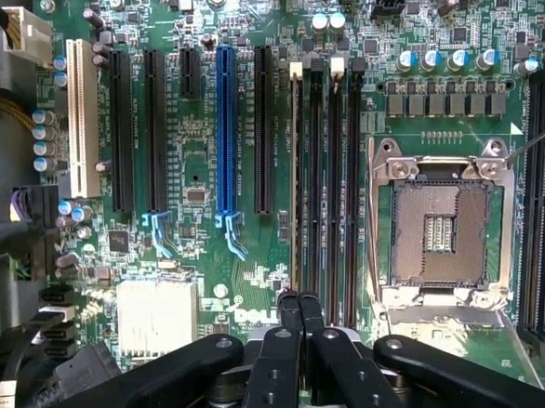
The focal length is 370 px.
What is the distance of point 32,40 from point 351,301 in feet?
0.74

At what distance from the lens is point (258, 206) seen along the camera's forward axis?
0.664 ft

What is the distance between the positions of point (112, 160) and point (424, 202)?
17.4 cm

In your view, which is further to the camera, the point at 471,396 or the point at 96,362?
the point at 96,362

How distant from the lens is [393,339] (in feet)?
0.35

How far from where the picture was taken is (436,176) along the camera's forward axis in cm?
19.9

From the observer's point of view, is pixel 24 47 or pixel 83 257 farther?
pixel 83 257

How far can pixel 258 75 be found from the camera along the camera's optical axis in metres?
0.19

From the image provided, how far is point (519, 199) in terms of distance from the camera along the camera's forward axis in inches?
7.74

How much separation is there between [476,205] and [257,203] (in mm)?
119

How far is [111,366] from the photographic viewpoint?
175 millimetres

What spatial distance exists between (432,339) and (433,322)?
1.4cm

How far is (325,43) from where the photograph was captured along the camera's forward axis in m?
0.20

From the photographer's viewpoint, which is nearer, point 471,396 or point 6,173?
point 471,396

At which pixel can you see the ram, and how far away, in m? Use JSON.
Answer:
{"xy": [294, 177], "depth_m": 0.184}

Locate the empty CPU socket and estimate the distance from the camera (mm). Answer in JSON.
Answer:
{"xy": [441, 233], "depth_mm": 201}

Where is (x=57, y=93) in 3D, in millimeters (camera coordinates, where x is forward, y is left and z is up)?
(206, 124, 64)

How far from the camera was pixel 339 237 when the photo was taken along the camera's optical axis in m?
0.20

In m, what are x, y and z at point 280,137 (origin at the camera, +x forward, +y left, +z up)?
(0.204, -0.004, 0.037)
